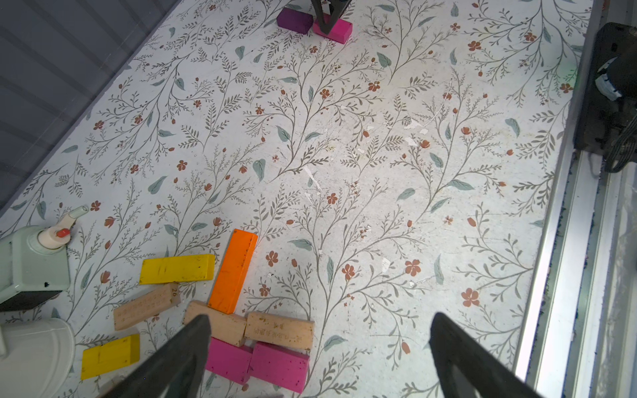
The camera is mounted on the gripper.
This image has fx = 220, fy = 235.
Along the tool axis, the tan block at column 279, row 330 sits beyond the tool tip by 9 centimetres.
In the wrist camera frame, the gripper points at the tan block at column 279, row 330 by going down.
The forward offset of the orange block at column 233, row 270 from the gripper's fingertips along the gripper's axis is 14 centimetres.
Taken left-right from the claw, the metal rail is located 27 centimetres right.
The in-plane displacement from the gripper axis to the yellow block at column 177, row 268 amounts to 17 centimetres left and 11 centimetres down.
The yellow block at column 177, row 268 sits 25 centimetres from the gripper's fingertips.
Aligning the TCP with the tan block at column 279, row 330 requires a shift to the left.
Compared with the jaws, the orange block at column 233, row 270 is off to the left.
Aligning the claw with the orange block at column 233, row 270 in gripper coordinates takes 10 centimetres left and 11 centimetres down.
